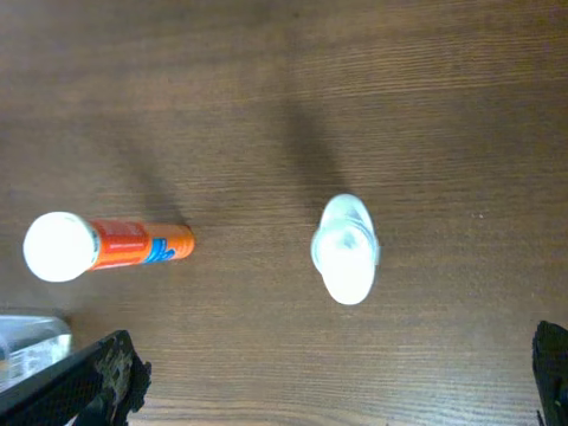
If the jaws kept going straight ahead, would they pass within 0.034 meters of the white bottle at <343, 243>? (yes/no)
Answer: Yes
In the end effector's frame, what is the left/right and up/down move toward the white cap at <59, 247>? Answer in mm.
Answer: Go 128 millimeters to the left and 23 millimeters down.
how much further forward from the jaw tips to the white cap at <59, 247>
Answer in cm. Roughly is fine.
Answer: 9 centimeters or so.
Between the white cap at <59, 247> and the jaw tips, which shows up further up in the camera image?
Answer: In the camera image, the white cap at <59, 247> appears further up.
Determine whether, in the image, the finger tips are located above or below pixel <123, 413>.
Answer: In the image, the finger tips are above pixel <123, 413>.
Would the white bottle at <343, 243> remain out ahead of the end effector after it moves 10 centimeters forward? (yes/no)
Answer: No
